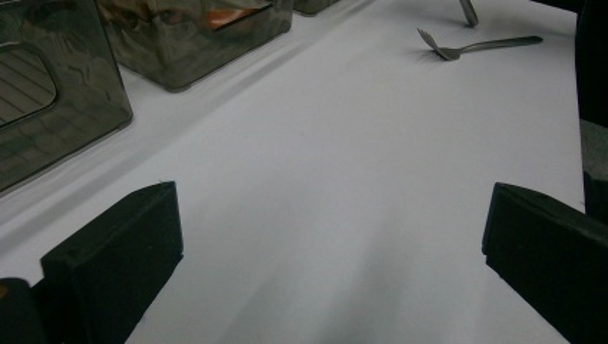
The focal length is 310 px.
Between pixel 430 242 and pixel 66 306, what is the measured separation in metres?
0.15

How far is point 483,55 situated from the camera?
0.32 meters

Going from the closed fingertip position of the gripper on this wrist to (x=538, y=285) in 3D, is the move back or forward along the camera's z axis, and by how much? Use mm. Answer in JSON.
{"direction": "back", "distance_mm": 40}

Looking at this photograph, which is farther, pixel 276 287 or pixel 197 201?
pixel 197 201

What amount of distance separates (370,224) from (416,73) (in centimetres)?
17.4

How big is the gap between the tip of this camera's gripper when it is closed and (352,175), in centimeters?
7.5

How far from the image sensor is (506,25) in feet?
1.27

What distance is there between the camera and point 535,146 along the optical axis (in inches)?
8.95

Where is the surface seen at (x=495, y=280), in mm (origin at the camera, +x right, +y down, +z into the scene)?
(94, 53, 152)

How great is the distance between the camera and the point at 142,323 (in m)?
0.12

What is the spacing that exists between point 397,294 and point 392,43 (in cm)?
25.6

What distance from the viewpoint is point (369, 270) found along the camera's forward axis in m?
0.15

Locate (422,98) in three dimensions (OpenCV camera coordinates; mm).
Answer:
(96, -60, 253)

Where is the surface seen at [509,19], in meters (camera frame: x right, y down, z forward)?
(0.267, -0.199, 0.401)

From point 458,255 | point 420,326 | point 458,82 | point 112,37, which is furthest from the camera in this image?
point 458,82

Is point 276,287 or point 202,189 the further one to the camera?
point 202,189

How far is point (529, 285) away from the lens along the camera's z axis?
0.07 m

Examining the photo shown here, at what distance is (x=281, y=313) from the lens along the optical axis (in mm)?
130

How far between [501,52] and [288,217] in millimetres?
314

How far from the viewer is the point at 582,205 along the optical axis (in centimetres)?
19.3

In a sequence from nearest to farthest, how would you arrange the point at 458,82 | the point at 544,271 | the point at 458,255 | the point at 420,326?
the point at 544,271 < the point at 420,326 < the point at 458,255 < the point at 458,82

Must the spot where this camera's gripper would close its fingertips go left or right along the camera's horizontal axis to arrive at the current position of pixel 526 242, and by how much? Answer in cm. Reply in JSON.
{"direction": "right", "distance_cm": 4.4}

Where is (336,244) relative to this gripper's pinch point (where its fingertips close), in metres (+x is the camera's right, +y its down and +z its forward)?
(0.006, 0.028, 0.041)

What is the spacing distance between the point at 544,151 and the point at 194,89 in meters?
0.26

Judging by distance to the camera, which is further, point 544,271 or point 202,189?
point 202,189

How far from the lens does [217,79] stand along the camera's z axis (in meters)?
0.23

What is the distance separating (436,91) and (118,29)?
243mm
